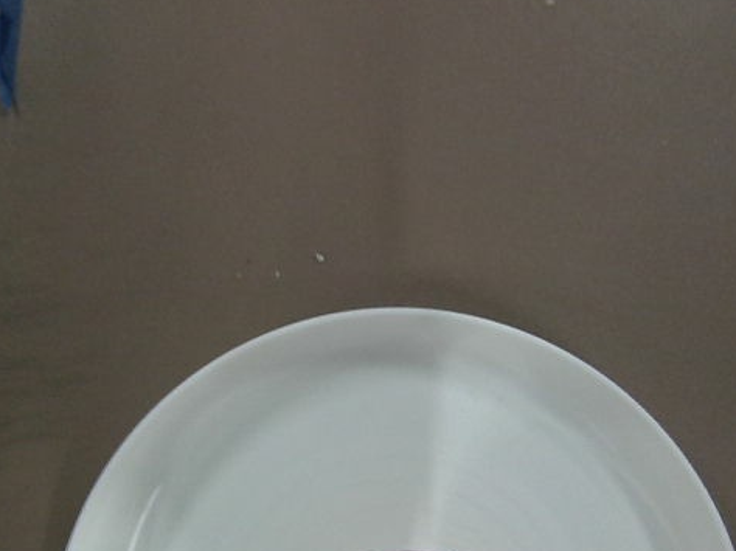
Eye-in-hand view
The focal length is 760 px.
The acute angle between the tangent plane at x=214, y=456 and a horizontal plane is 20 degrees.
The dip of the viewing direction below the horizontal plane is 83 degrees.
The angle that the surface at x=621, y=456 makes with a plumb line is 71 degrees.
